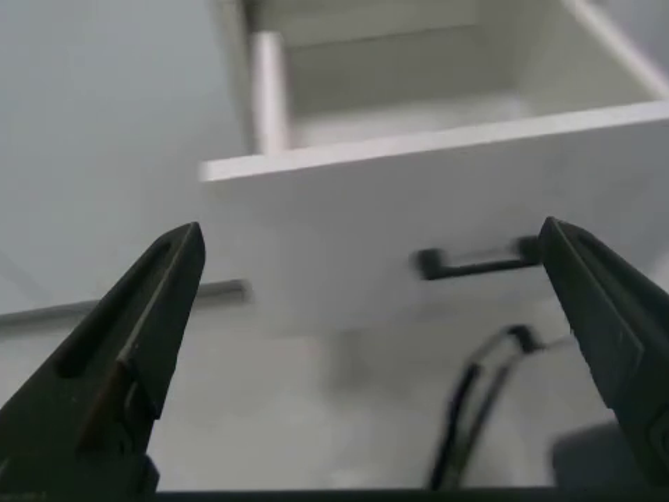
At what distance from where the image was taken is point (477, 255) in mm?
349

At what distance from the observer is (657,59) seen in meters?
0.499

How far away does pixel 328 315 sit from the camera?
1.286 feet

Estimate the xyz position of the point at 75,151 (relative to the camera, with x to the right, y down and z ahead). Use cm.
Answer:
(-28.7, -11.1, 50.8)

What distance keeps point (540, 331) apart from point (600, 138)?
0.569 m

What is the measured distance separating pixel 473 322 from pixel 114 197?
0.588 metres

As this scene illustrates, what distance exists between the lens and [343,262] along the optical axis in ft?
1.100

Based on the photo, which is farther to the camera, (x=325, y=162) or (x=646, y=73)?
(x=646, y=73)

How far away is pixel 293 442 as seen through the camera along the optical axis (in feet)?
2.293

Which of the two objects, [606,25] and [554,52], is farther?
[554,52]

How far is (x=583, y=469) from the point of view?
46.2 centimetres

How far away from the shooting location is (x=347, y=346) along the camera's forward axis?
30.79 inches

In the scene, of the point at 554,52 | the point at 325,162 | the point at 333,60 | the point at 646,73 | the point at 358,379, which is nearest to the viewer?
the point at 325,162

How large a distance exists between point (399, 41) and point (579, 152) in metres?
0.447

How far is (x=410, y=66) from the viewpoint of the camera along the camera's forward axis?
0.619m

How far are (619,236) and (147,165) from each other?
19.09 inches

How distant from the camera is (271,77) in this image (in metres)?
0.409

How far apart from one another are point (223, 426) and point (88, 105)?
0.506m

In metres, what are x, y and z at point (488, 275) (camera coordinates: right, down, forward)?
(0.125, 0.019, 0.371)

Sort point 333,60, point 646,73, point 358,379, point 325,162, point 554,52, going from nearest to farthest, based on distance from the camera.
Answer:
point 325,162
point 646,73
point 554,52
point 333,60
point 358,379

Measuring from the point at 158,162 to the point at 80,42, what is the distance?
0.486ft

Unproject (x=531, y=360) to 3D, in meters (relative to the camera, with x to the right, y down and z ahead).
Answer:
(0.312, 0.173, 0.718)

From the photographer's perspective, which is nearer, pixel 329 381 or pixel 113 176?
pixel 113 176
